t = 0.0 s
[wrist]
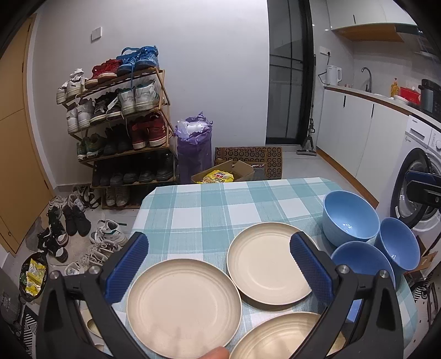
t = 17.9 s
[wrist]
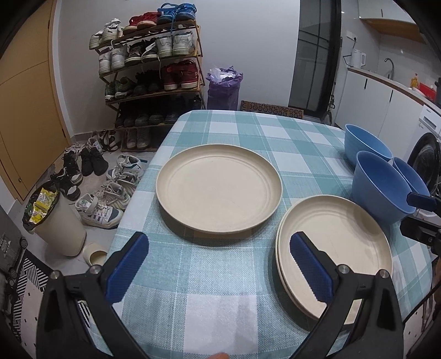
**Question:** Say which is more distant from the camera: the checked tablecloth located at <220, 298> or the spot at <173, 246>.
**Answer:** The spot at <173, 246>, by depth.

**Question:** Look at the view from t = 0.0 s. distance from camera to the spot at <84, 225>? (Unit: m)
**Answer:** It's roughly 0.862 m from the lens.

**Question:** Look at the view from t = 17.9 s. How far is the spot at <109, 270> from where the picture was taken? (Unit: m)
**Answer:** The depth is 0.061 m.

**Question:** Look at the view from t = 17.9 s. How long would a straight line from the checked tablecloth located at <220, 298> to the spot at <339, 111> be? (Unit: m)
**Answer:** My estimate is 2.299 m.

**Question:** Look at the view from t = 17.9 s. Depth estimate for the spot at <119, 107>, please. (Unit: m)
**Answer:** It's about 1.034 m away.

